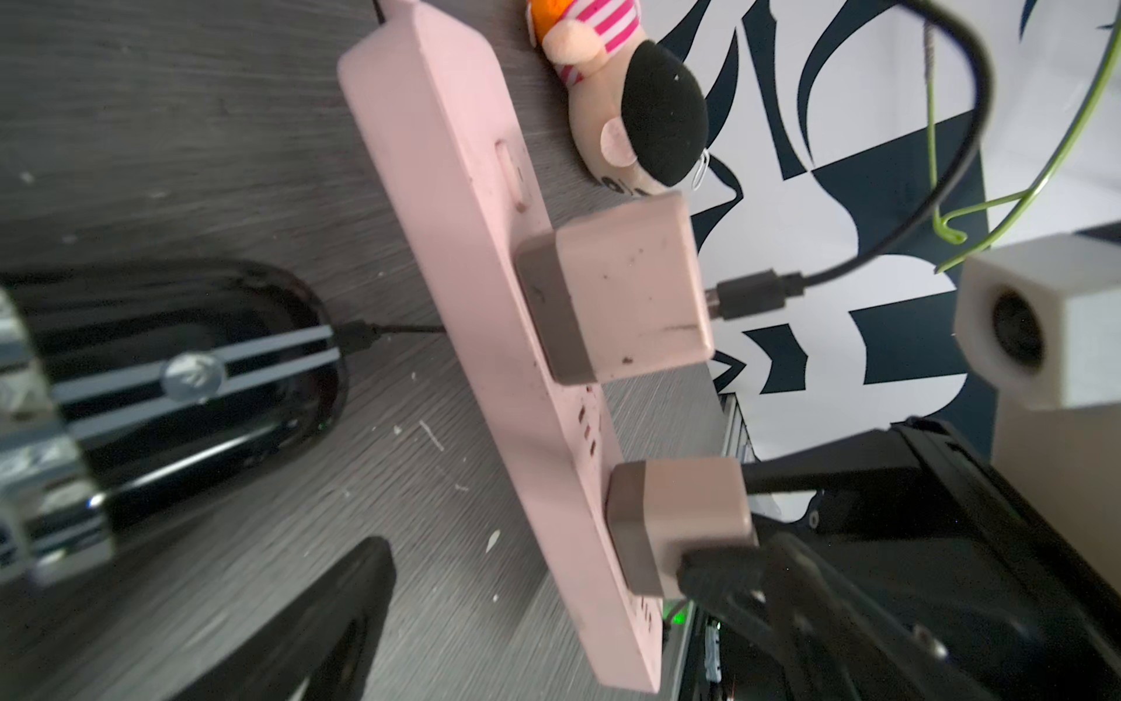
the beige adapter at column 609, row 276 depth (from camera):
93 mm.
the beige adapter at column 609, row 276 aperture needed:
42 mm.
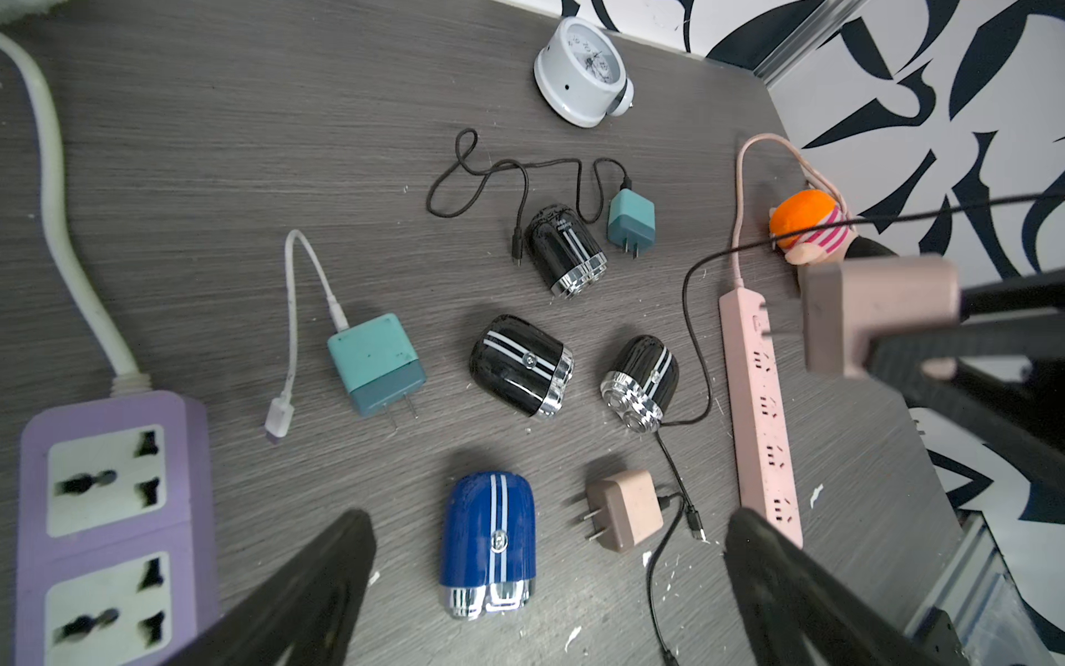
the pink power strip depth (from camera):
345 mm.
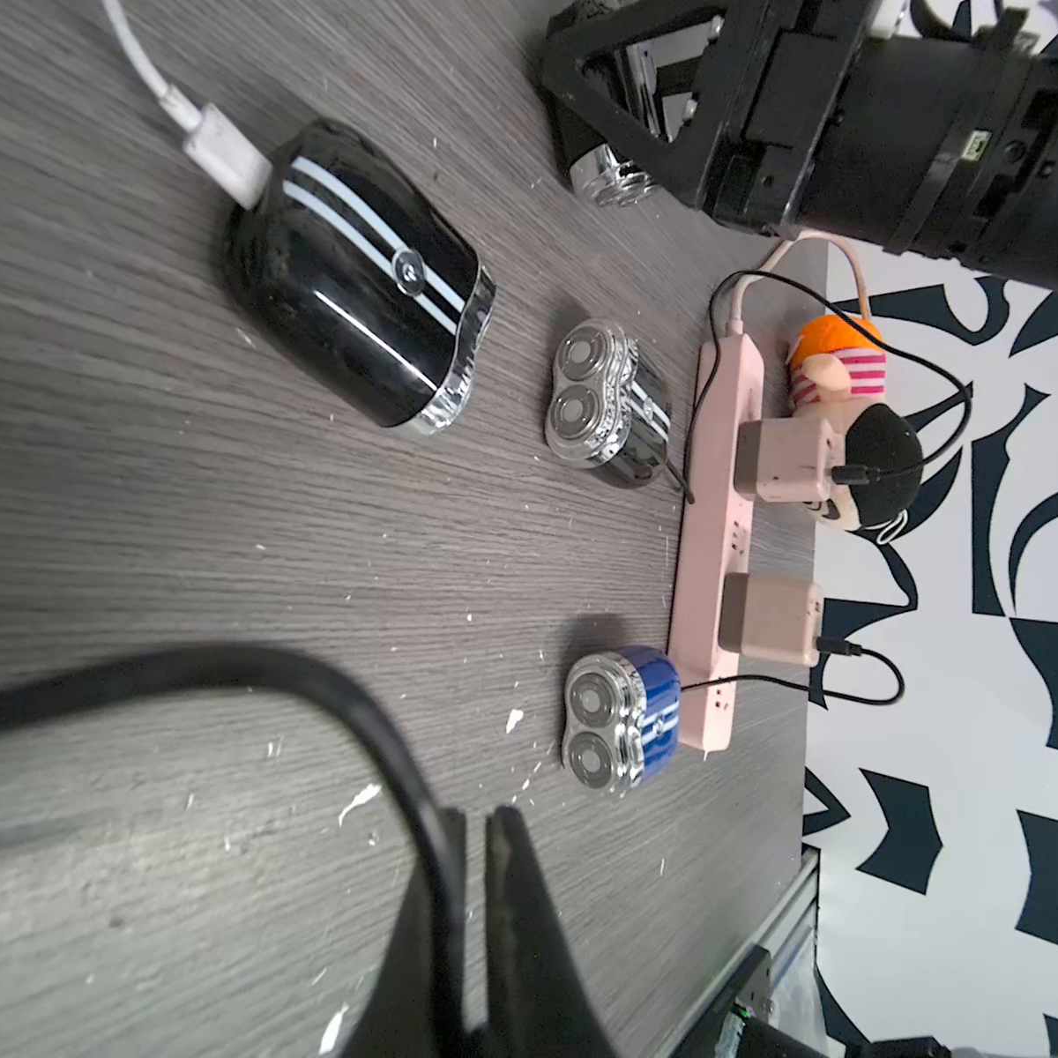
the black shaver at column 358, row 277 depth (from camera):
133 mm.
